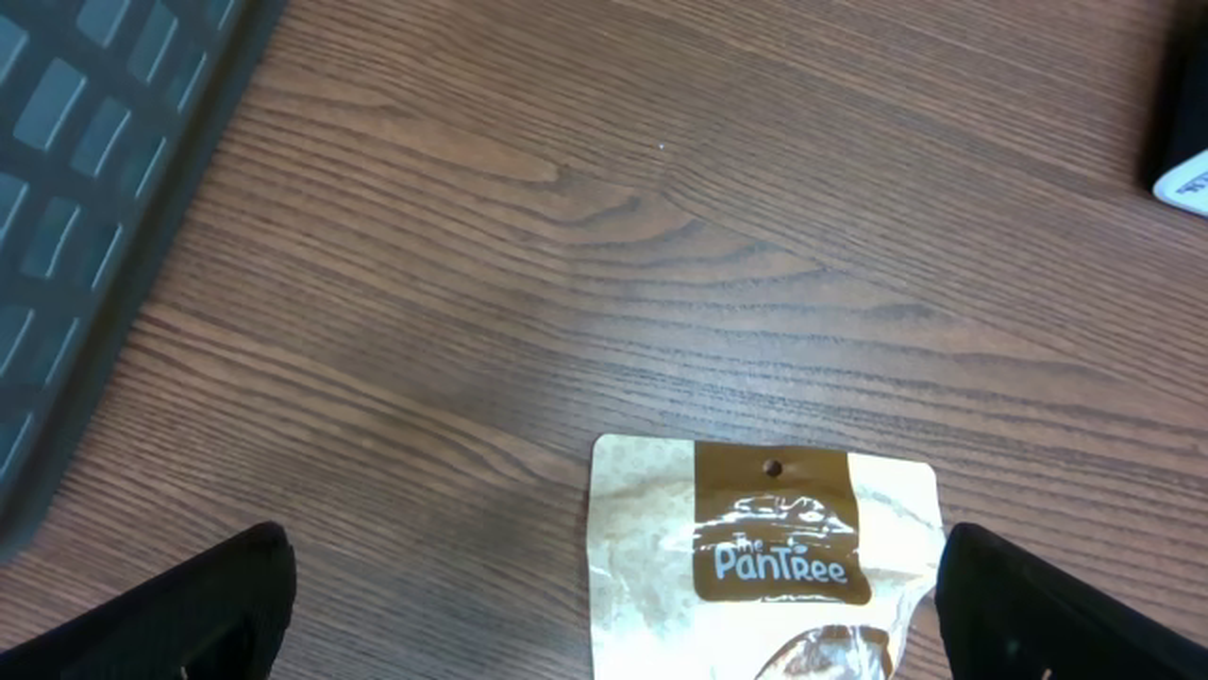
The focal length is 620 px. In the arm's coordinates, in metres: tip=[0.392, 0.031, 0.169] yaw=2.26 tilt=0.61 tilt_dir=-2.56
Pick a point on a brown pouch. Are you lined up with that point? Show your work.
Brown pouch: pixel (765, 546)
Spot straight below the gripper: (573, 477)
Error right in the image: about 0.078 m
Error up in the image: about -0.025 m
Image right, in the arm's axes = (cos(yaw), sin(yaw)) = (cos(2.26), sin(2.26)) = (-0.636, 0.772)
Image up, in the arm's axes = (-sin(yaw), cos(yaw)) = (-0.772, -0.636)
Move = error right * image right + error up * image up = 0.078 * (-0.636, 0.772) + (-0.025) * (-0.772, -0.636) = (-0.030, 0.076) m
Goal = tip + move = (0.392, 0.031) + (-0.030, 0.076) = (0.362, 0.107) m
Distance to move = sqrt((-0.030)^2 + 0.076^2) = 0.082 m
Lined up (within 0.02 m)? 0.082 >= 0.02, so no
